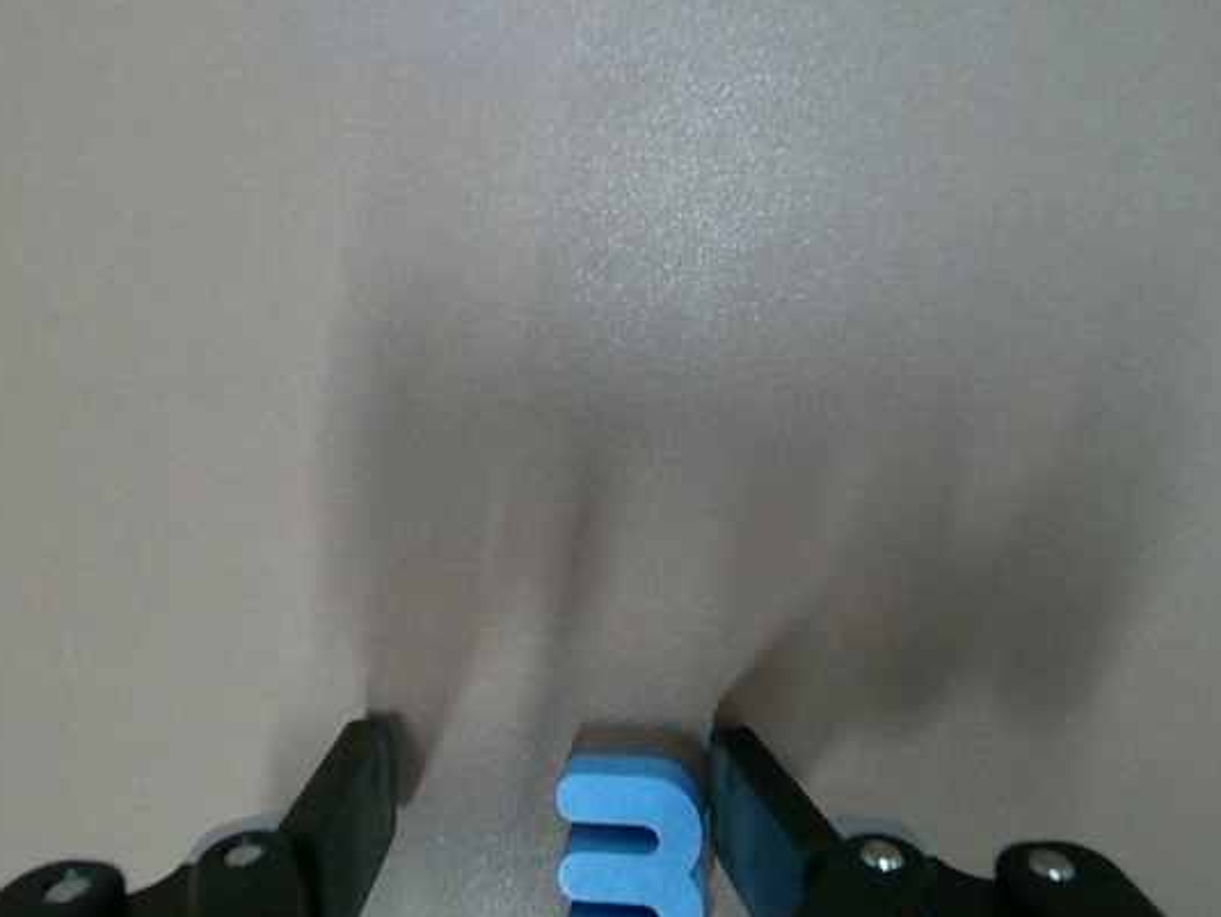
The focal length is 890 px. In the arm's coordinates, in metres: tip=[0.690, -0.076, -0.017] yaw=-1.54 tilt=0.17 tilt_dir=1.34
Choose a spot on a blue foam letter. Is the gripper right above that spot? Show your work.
Blue foam letter: pixel (632, 881)
Where the gripper would land: (554, 755)
Offset right in the picture ≈ 0.018 m
Offset up in the picture ≈ -0.013 m
Picture right, in the arm's axes = (cos(yaw), sin(yaw)) = (cos(-1.54), sin(-1.54)) = (0.031, -1.000)
Picture up, in the arm's axes = (-sin(yaw), cos(yaw)) = (1.000, 0.031)
Move = offset right * picture right + offset up * picture up = 0.018 * (0.031, -1.000) + (-0.013) * (1.000, 0.031) = (-0.012, -0.018) m
Target = tip + move = (0.690, -0.076) + (-0.012, -0.018) = (0.678, -0.094) m
Length of the move = sqrt((-0.012)^2 + (-0.018)^2) = 0.022 m
Lined up (within 0.02 m)? 0.022 >= 0.02, so no
